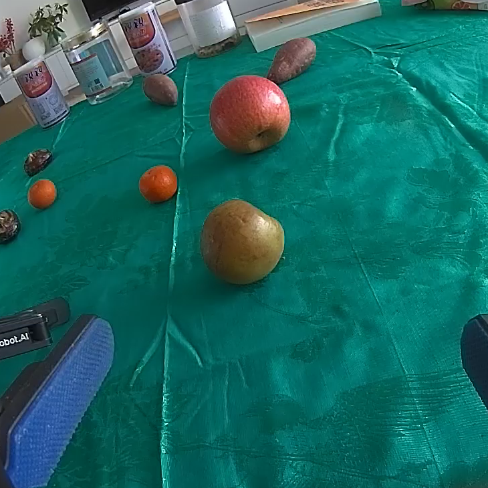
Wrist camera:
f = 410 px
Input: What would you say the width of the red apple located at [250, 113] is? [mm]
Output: 66 mm
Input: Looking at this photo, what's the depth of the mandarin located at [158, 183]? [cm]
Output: 33.2 cm
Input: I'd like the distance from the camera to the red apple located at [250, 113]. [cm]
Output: 32.3 cm
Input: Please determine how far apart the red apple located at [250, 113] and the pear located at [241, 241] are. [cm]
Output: 13.4 cm
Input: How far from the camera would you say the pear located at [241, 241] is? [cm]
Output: 22.5 cm
